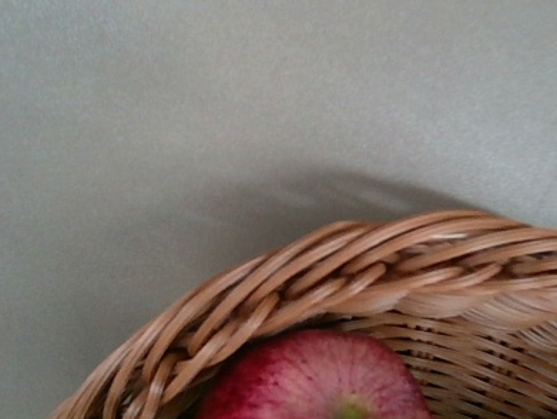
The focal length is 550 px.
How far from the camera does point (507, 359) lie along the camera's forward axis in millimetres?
174

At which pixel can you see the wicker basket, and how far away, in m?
[439,267], 0.131 m

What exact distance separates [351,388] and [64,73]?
12.6 cm

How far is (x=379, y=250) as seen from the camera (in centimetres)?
12.7

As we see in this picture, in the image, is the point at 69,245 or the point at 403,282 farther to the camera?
the point at 69,245

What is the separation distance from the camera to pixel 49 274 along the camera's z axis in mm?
186

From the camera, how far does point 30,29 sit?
174mm

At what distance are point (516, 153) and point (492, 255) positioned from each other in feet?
0.223

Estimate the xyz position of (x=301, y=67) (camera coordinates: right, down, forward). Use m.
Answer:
(0.008, -0.045, 0.179)

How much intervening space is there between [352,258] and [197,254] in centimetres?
7.3

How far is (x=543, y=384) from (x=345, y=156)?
0.334 feet

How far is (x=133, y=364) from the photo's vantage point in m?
0.120

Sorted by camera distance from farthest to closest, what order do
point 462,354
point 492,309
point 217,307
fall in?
point 462,354, point 492,309, point 217,307

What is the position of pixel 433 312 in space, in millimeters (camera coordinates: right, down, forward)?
(44, 29, 153)

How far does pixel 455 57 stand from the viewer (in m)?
0.179

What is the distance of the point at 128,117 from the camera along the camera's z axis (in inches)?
7.05

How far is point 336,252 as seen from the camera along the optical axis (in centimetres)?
12.6

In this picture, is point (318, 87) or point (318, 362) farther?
point (318, 87)
